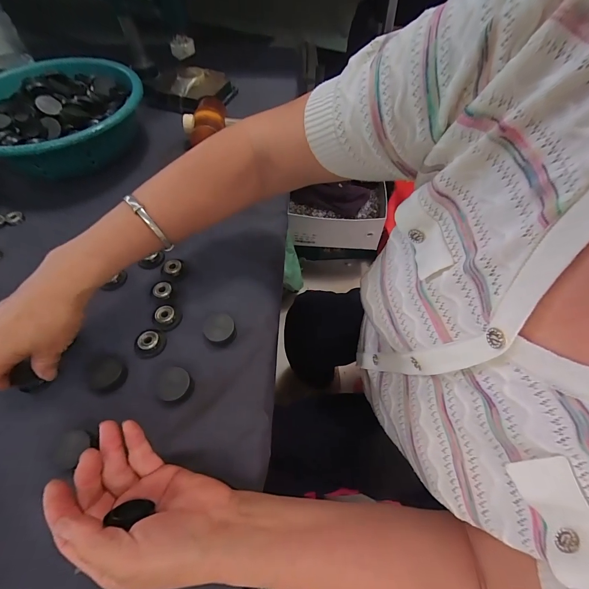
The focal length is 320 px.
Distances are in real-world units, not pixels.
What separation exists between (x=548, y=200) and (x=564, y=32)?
0.075 meters

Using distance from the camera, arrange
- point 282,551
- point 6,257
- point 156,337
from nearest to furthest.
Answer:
1. point 282,551
2. point 156,337
3. point 6,257

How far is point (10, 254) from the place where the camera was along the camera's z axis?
421 millimetres

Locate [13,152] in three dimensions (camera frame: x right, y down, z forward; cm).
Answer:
(-35.9, -18.2, 40.6)

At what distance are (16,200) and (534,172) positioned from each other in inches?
24.35

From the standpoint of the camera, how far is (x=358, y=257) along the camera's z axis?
1.059 m

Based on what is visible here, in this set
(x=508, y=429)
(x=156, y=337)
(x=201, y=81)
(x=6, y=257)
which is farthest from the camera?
(x=201, y=81)

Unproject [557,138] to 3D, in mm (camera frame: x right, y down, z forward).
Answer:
(131, -78, 158)

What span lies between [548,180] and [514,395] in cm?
12.2

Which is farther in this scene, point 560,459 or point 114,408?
point 114,408

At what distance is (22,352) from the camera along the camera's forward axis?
25.9 centimetres

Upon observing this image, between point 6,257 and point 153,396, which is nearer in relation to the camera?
point 153,396

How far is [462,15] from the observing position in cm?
17.3

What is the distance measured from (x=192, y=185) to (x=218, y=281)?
0.147m

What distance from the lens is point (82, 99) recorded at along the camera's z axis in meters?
0.490

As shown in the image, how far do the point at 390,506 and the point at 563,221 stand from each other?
25.8cm

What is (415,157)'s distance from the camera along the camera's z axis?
0.237 m

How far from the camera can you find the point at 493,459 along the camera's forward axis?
8.46 inches

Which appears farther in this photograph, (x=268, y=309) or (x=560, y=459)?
(x=268, y=309)

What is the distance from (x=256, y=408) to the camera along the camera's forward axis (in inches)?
12.36

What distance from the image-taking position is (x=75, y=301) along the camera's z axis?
0.878ft

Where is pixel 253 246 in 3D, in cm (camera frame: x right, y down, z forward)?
(-5.6, -6.5, 43.2)

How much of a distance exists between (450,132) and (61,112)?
1.814ft
